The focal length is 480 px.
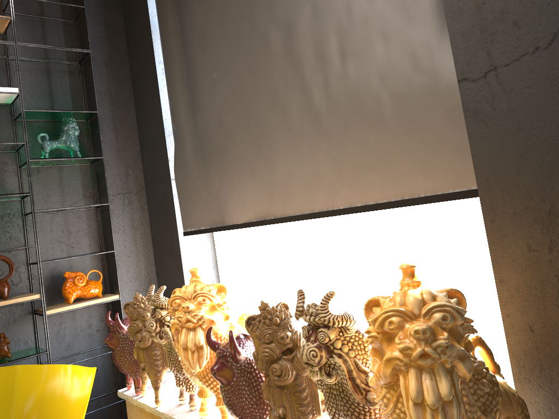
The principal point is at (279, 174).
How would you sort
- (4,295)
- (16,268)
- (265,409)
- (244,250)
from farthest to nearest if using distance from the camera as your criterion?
(244,250) > (16,268) > (4,295) > (265,409)

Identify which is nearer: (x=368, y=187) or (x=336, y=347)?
(x=336, y=347)

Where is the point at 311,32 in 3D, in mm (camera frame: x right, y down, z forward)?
(151, -662, 2250)

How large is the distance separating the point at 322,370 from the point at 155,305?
1.08m

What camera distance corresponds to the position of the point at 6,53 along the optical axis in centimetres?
342

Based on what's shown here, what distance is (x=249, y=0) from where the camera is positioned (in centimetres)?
260

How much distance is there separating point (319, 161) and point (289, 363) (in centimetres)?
99

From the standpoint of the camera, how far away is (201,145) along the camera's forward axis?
9.93ft

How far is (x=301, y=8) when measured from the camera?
2296 millimetres

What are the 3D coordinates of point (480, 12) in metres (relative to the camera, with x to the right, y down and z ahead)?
(0.59, -0.47, 1.41)

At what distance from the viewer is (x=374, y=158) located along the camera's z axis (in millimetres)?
2007

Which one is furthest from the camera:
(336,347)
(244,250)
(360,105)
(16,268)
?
(244,250)

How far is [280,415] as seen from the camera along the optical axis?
61.1 inches

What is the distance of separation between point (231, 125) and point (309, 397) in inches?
63.6

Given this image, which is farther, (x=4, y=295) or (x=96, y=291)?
(x=96, y=291)

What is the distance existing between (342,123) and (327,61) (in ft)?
0.99

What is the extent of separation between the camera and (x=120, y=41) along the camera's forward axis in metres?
3.79

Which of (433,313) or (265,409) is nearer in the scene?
(433,313)

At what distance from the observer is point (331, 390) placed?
1426 mm

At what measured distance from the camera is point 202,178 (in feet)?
10.1

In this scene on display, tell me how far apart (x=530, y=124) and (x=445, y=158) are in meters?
0.46

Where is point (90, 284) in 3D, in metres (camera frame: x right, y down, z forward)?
(-1.31, 0.76, 3.34)

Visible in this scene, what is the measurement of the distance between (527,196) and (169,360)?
1699mm
